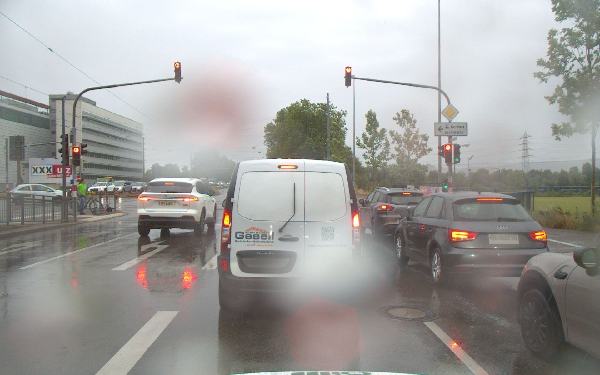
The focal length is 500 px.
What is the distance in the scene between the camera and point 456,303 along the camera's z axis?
726 cm

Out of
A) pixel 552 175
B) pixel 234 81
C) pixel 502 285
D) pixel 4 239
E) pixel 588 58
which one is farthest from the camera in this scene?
pixel 552 175

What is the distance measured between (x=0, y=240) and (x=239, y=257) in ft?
35.0

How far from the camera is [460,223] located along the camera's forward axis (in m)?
7.42

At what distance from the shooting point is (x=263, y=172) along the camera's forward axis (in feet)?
19.0

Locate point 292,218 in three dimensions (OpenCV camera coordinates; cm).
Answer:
(-14, 37, 573)

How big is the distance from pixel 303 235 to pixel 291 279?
487 mm

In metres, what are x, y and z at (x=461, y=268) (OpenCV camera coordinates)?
(2.25, 1.15, 7.24)

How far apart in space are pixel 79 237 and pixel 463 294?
1996cm

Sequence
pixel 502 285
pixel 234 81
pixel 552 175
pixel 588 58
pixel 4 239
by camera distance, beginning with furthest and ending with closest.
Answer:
pixel 552 175 → pixel 588 58 → pixel 4 239 → pixel 502 285 → pixel 234 81

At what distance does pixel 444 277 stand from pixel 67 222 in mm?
16451

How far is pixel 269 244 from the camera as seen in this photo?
573 centimetres

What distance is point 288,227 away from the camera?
572cm

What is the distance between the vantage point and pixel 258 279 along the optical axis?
223 inches

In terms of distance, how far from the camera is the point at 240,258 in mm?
5717

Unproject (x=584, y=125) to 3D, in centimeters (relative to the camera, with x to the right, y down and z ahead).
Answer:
(913, -183, 1646)

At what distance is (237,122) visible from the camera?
19.2ft

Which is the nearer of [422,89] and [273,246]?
[273,246]

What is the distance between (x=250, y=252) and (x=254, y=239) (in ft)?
0.48

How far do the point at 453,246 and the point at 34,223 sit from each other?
16.5 metres

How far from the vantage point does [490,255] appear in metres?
7.25

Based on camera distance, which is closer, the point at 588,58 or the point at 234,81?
the point at 234,81

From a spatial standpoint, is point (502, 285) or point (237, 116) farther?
point (502, 285)
